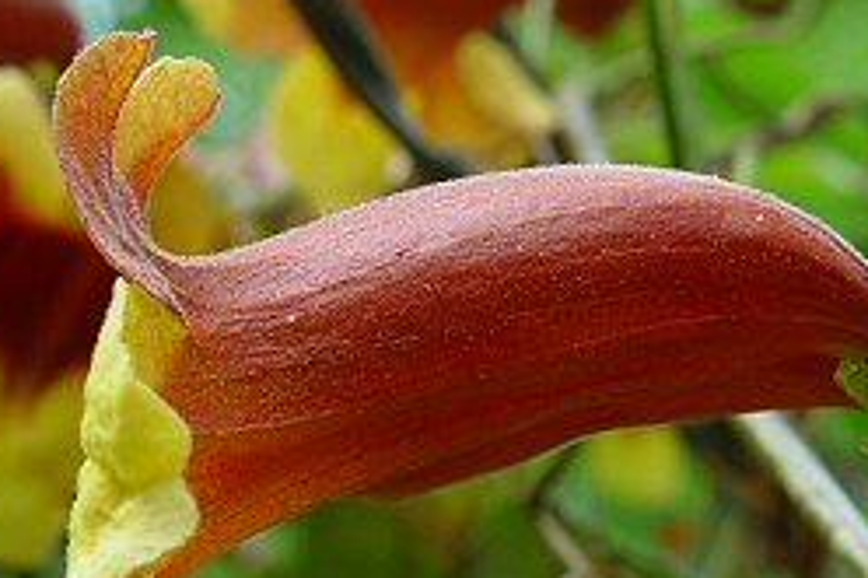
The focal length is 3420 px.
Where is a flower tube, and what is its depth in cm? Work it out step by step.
Pixel: (400, 345)
Endpoints: (85, 422), (848, 246)
Apparent size = sqrt((848 - 85)^2 + (422 - 246)^2) = 783 px
Real size ≈ 4.3 cm
Depth = focal length * real size / apparent size = 3420 * 4.3 / 783 = 18.8 cm
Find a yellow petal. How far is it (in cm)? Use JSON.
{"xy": [127, 457], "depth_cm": 17.7}
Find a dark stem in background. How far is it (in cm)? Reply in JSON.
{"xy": [663, 15], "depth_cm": 27.1}
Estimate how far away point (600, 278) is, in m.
0.190
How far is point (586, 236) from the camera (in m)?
0.190
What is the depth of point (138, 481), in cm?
17.8
